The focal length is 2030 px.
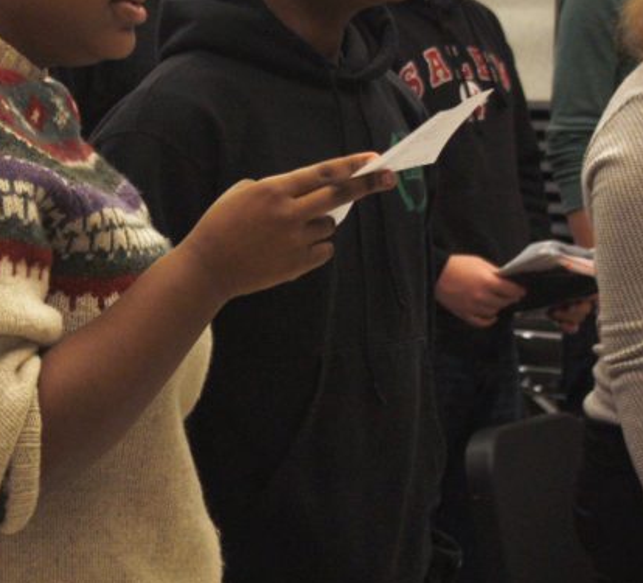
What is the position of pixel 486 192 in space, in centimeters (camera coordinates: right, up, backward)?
(31, 19, -380)

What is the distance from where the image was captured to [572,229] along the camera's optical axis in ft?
14.5

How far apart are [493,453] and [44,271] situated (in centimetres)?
195

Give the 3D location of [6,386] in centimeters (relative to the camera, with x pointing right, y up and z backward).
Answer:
(-22, -7, -143)

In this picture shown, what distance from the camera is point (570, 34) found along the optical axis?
4.32m

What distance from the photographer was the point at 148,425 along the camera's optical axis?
1571 mm

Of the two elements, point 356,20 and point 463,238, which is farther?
point 463,238

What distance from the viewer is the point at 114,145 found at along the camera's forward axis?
2.16m

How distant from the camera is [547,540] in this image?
3.42 m

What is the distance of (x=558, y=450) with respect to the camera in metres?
3.51

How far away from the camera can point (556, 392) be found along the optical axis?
18.1ft

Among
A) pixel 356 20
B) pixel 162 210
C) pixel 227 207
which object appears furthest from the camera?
pixel 356 20

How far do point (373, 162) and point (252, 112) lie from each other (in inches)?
27.4

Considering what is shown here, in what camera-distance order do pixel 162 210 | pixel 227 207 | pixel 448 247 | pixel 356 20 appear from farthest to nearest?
pixel 448 247
pixel 356 20
pixel 162 210
pixel 227 207

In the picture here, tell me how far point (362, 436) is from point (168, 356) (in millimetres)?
716

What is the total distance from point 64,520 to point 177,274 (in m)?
0.21

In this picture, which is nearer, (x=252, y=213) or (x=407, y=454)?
(x=252, y=213)

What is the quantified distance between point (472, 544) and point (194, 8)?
2.03m

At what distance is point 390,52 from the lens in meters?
2.38

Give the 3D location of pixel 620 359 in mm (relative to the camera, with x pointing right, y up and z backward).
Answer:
(385, -88, -2621)

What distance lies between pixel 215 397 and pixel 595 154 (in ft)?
2.56

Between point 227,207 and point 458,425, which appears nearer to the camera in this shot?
point 227,207

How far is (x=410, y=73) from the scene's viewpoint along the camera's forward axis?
374 centimetres
